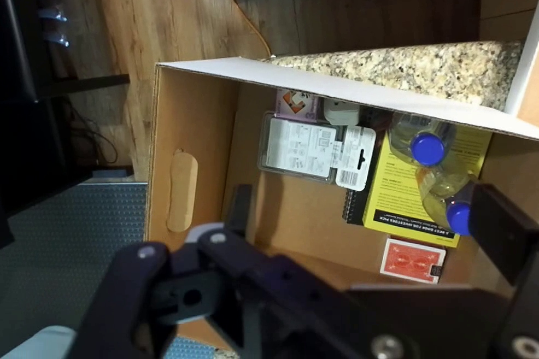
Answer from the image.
> Sweeping a ruler's edge top-to-bottom across the picture, which object does it meet first, the blue cap located at (426, 145) or the yellow booklet?
[A] the yellow booklet
[B] the blue cap
[B] the blue cap
> If each half of the frame held a separate inventory, which half's inventory, left or right, would be missing the yellow booklet?
[A] left
[B] right
[A] left
> For a time-of-flight sensor at the lens, would the blue cap located at (426, 145) or the yellow booklet return its echo earlier? Choose the yellow booklet or the blue cap located at (426, 145).
[A] the blue cap
[B] the yellow booklet
[A] the blue cap
> Assuming grippers parked at each side edge of the image and the closer one picks things up, will the right gripper pick up the yellow booklet?
[A] no
[B] yes
[B] yes
> Advising a photographer using on-camera flash on two matching objects: which risks being overexposed, the yellow booklet or the blue cap located at (426, 145)?
[A] the blue cap
[B] the yellow booklet
[A] the blue cap
> With y growing downward, would a filter keeping objects whose y is greater than the y of the blue cap located at (426, 145) keep the yellow booklet?
[A] yes
[B] no
[A] yes
